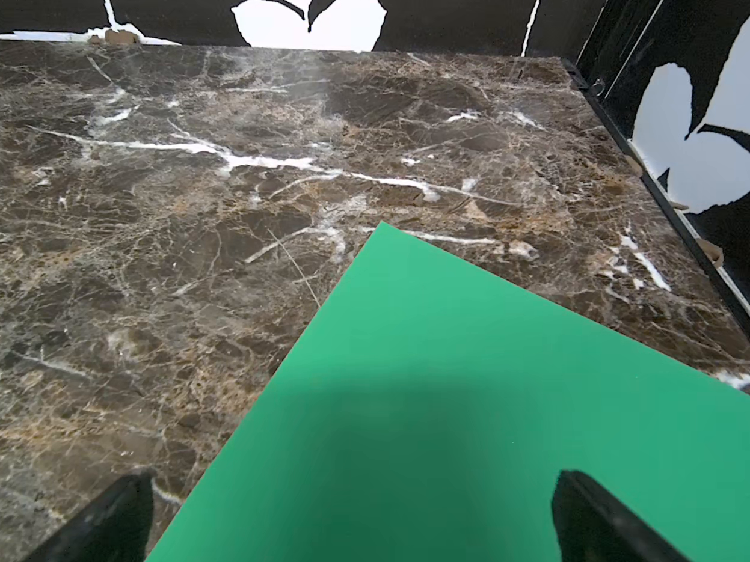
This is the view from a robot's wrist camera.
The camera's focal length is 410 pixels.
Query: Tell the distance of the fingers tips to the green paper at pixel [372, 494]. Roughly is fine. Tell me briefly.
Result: Measured at the fingertips, my distance to the green paper at pixel [372, 494] is 3 in.
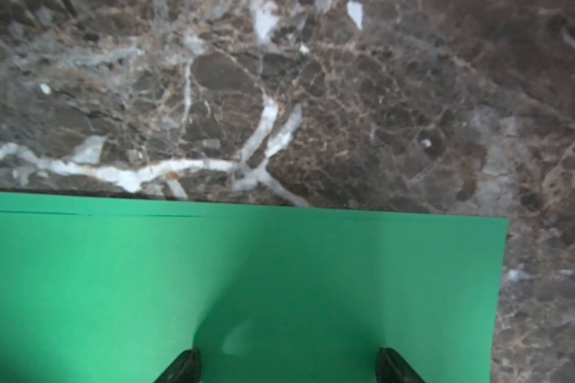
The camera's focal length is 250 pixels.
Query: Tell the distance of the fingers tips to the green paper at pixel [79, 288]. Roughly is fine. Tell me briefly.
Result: Measured at the fingertips, my distance to the green paper at pixel [79, 288] is 3 in.
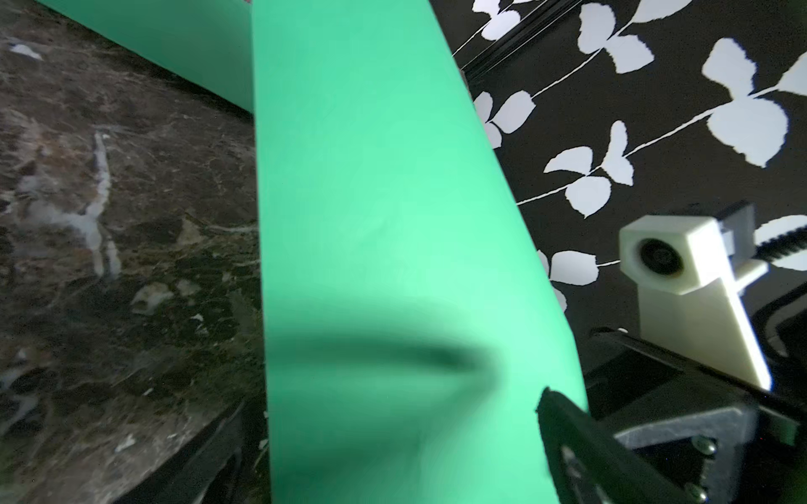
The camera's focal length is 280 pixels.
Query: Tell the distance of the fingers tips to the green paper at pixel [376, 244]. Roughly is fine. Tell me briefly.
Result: Measured at the fingertips, my distance to the green paper at pixel [376, 244] is 2 in.
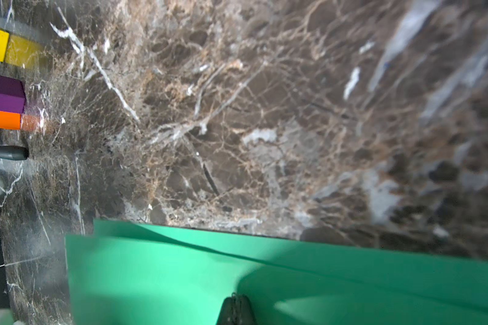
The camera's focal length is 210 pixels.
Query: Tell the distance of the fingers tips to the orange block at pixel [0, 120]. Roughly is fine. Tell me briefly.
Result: Measured at the fingertips, my distance to the orange block at pixel [0, 120] is 14 in.
